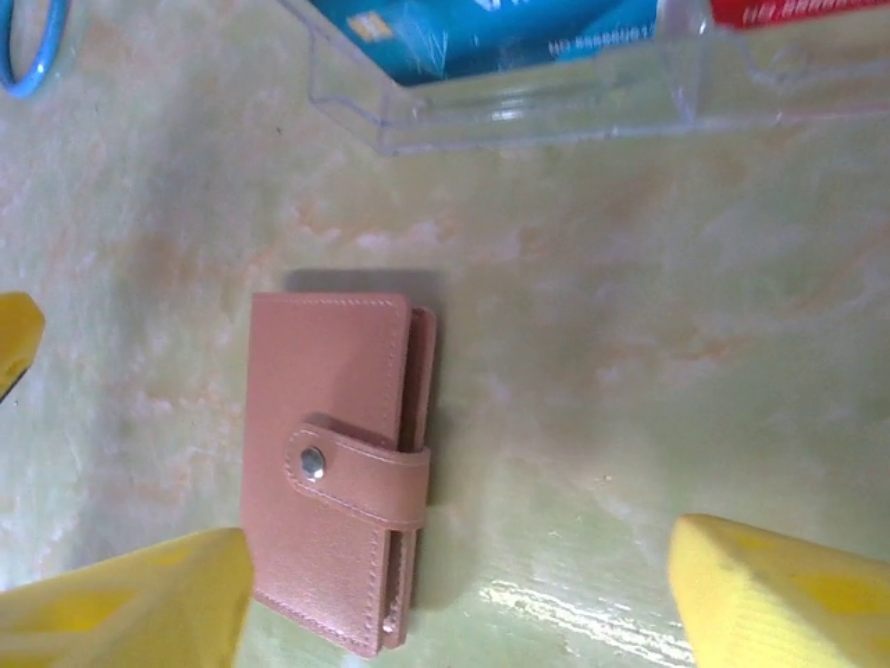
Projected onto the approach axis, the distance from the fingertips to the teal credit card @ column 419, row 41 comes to 9.7cm.
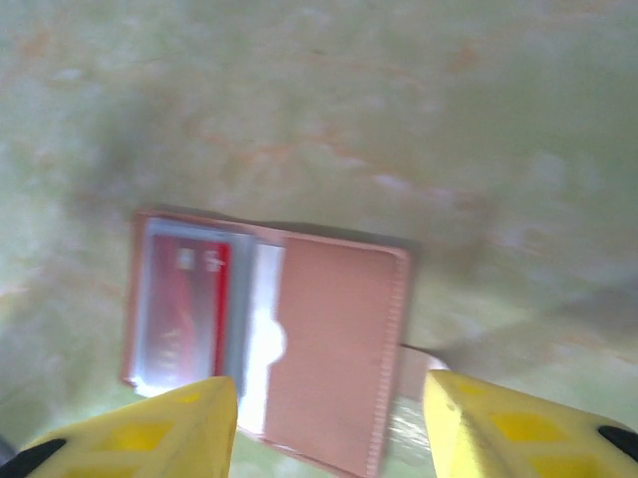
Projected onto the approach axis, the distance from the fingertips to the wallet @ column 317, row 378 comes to 6.7cm.
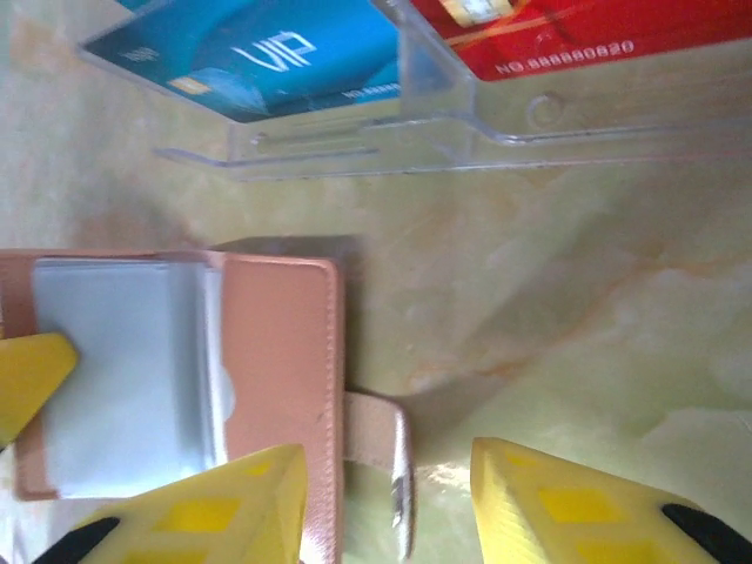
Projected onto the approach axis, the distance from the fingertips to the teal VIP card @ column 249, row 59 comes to 5.7cm.
